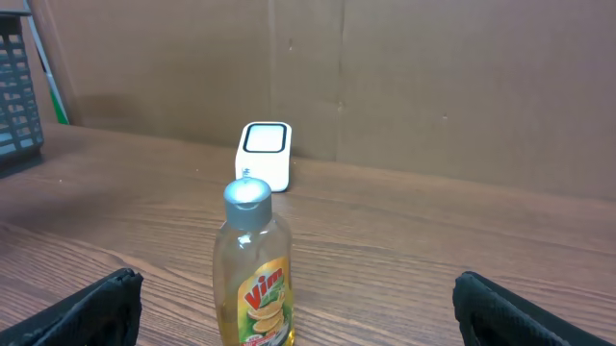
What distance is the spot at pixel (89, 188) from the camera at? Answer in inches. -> 21 in.
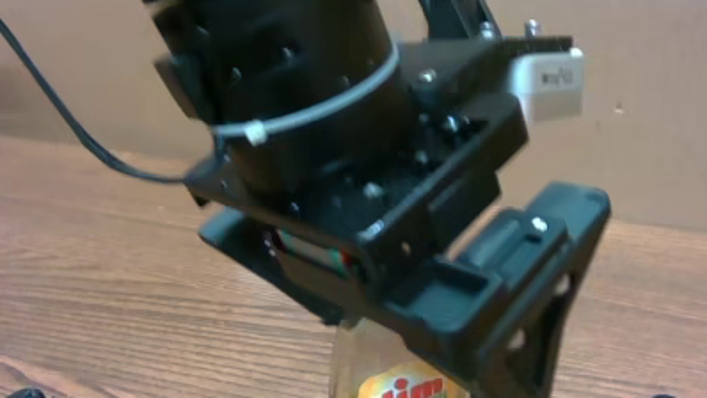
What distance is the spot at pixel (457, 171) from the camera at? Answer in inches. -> 6 in.
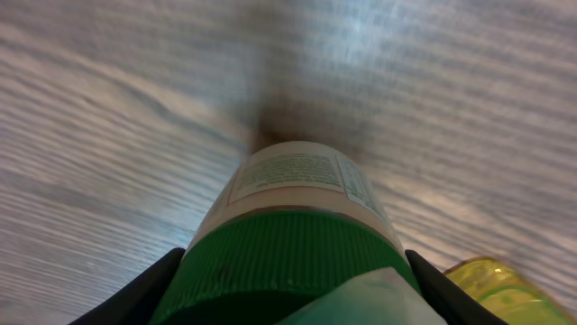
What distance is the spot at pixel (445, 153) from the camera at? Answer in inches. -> 6 in.
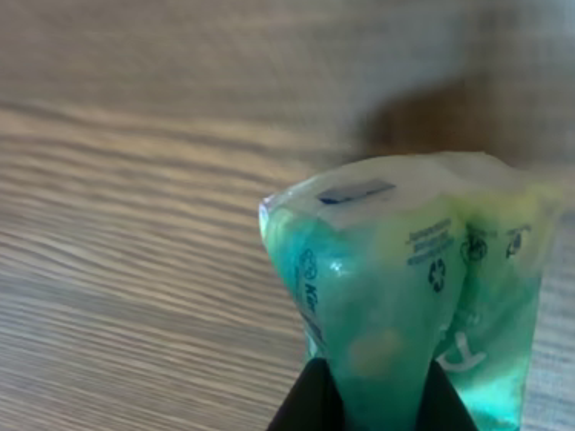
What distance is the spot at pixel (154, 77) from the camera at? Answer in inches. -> 6 in.
